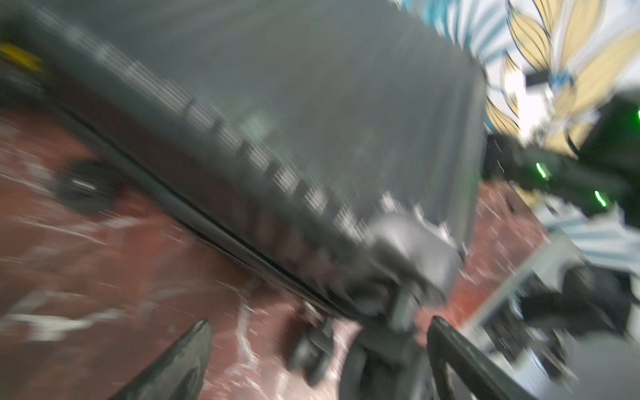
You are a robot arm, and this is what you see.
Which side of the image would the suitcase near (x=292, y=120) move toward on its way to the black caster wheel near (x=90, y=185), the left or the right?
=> left
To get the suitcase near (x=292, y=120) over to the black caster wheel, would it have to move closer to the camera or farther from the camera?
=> farther
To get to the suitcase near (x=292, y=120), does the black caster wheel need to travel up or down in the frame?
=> up
